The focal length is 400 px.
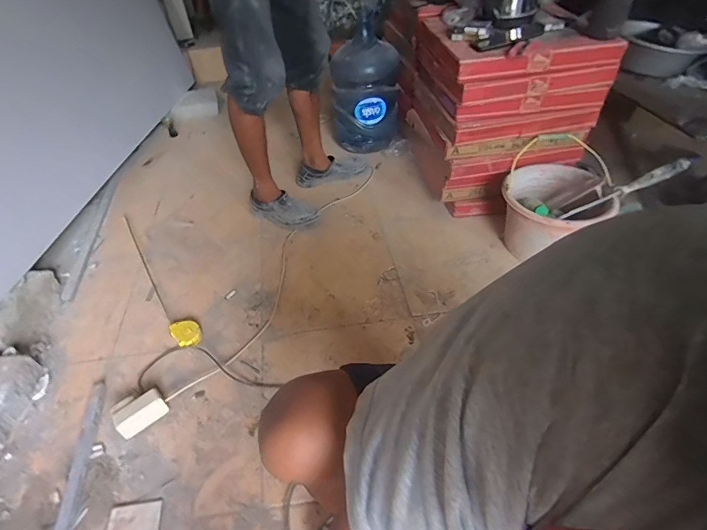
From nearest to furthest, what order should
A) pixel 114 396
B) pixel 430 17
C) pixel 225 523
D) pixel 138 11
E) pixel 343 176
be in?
1. pixel 225 523
2. pixel 114 396
3. pixel 430 17
4. pixel 343 176
5. pixel 138 11

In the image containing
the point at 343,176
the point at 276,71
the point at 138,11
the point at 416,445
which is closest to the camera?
the point at 416,445

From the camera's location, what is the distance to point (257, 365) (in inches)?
38.18

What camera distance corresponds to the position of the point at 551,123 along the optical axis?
114.6cm

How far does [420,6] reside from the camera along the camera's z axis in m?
1.39

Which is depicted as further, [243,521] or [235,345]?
[235,345]

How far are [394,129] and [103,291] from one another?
4.018ft

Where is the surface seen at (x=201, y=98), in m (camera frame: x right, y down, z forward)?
(-0.789, -0.854, 1.972)

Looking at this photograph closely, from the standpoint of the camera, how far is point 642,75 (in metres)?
1.18

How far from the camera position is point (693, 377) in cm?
12.3

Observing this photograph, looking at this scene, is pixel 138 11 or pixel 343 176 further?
pixel 138 11

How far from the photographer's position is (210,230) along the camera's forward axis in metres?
1.33

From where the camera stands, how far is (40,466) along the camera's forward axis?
2.628 ft

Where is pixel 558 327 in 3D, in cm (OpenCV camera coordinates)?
(7.3, 2.3, 14.9)

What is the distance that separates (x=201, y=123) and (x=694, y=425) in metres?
2.18

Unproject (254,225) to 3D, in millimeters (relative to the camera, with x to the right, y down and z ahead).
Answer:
(-344, -136, 1331)

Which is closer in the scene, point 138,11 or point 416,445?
point 416,445

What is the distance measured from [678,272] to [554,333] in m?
0.04

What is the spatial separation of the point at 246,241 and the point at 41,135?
1.15 metres

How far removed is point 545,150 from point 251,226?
930 millimetres

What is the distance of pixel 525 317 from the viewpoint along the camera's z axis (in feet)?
0.53

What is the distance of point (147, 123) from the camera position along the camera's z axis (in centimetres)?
198.6

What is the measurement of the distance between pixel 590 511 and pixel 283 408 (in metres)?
0.31
